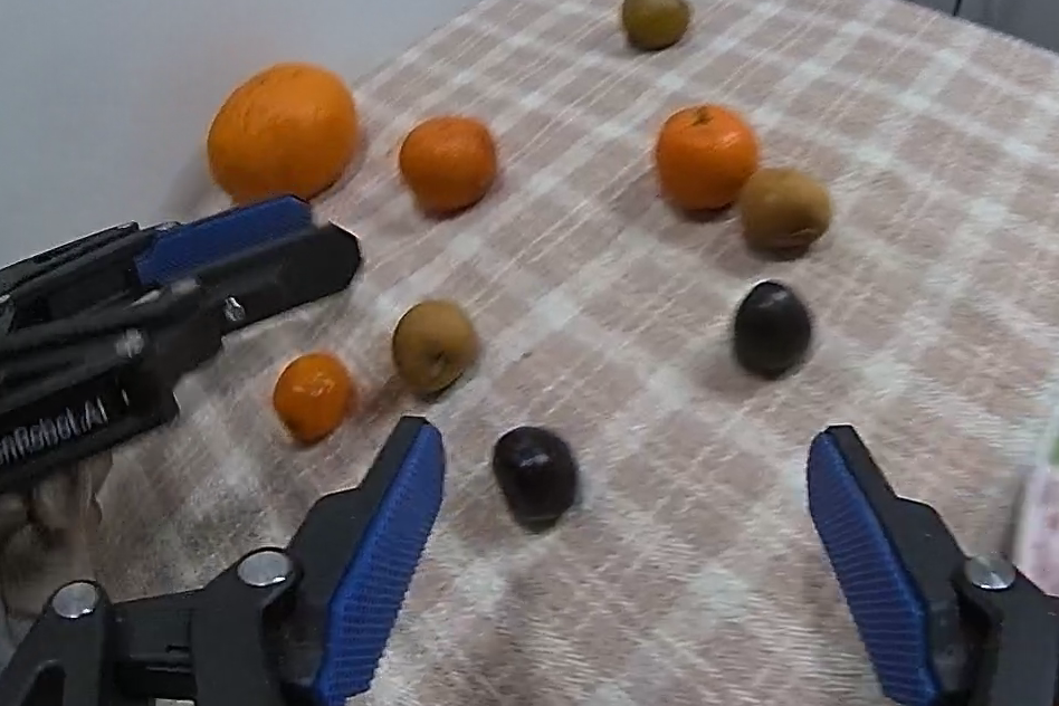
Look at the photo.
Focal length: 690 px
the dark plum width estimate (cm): 2.1
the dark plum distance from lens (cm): 16.4
